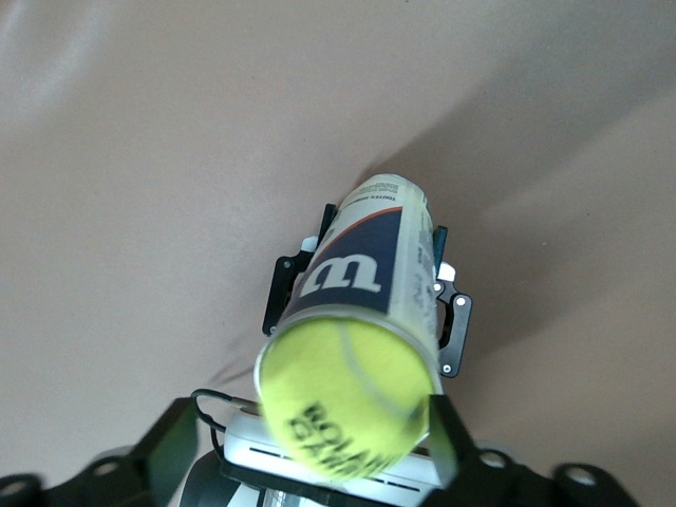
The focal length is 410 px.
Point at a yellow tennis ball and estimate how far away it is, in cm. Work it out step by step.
Position in the image: (345, 388)
Opposite edges: (261, 399), (427, 399)
Apparent span = 427 - 261 = 166 px
Physical span ≈ 6.0 cm
Depth = focal length × physical span / apparent span = 410 × 6.0 / 166 = 14.8 cm
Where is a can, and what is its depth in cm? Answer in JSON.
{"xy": [370, 274], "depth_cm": 16.8}
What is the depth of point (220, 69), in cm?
31.8
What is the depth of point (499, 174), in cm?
31.5
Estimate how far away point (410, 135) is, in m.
0.314
